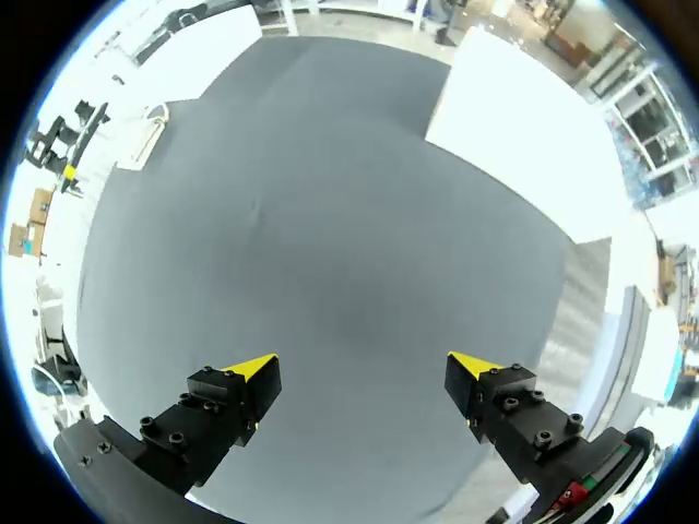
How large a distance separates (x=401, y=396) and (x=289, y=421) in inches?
6.83

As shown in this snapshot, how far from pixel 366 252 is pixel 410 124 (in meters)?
0.242

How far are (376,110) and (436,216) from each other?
8.74 inches

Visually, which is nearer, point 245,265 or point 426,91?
point 245,265

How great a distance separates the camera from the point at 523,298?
0.312 m

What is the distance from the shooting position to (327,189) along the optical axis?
0.323m

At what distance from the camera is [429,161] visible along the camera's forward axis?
33.1cm

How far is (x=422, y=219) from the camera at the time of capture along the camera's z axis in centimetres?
32.1

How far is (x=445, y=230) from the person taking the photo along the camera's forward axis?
320 mm

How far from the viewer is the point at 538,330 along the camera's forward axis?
307mm

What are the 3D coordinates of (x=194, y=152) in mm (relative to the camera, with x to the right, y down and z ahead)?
(-334, -240, 330)

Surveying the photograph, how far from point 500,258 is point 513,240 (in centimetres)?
4.4

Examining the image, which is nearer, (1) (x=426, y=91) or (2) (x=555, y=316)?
(2) (x=555, y=316)

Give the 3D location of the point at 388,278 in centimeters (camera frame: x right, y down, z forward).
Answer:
(3.6, 1.0, 31.2)

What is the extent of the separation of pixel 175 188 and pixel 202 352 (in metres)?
0.313

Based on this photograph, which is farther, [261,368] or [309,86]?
[309,86]

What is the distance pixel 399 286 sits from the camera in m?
0.311

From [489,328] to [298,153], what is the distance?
405 millimetres

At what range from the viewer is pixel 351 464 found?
281 mm

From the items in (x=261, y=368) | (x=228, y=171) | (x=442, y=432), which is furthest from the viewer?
(x=228, y=171)

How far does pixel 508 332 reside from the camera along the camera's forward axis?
12.07 inches

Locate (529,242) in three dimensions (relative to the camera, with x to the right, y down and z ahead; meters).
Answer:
(0.288, -0.050, 0.321)

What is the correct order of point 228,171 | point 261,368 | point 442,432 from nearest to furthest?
point 261,368 < point 442,432 < point 228,171
